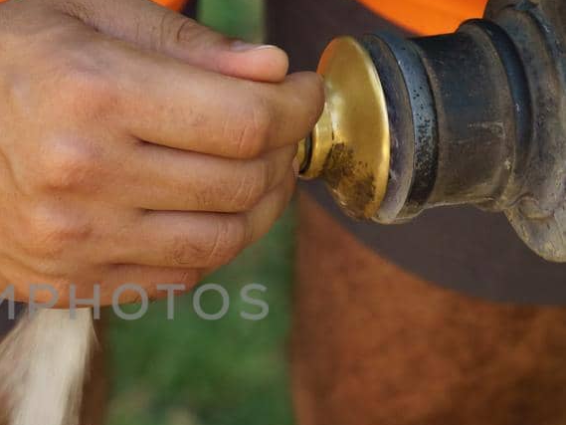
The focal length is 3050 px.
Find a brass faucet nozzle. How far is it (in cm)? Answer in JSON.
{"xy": [350, 131], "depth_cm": 79.2}
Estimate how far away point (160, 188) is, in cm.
79.6
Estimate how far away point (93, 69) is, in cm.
77.9
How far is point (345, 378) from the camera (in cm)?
102.2
